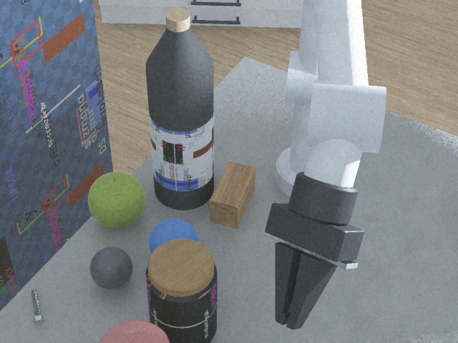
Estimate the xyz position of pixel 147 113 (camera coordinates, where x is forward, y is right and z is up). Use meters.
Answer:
(2.630, -0.247, 0.176)

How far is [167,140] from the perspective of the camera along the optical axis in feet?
3.83

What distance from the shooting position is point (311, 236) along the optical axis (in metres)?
0.91

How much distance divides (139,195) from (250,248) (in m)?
0.17

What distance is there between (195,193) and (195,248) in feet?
0.69

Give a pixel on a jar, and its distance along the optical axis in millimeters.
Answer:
(182, 291), 999 millimeters

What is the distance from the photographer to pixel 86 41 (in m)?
1.69

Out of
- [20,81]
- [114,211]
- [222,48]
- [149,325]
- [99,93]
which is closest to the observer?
[149,325]

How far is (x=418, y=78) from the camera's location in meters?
2.76

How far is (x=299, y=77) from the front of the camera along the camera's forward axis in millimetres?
1137

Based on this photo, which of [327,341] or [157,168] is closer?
[327,341]

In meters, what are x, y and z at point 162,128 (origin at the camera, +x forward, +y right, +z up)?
(1.156, -0.089, 0.057)

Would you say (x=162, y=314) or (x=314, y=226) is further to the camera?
(x=162, y=314)

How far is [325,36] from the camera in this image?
0.95 metres

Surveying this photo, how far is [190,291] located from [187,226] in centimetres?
17.2

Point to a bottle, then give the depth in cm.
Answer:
[181, 115], 113.1 cm

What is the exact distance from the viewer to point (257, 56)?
283.1 cm

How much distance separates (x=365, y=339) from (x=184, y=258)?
265 mm

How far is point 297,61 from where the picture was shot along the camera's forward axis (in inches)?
44.94
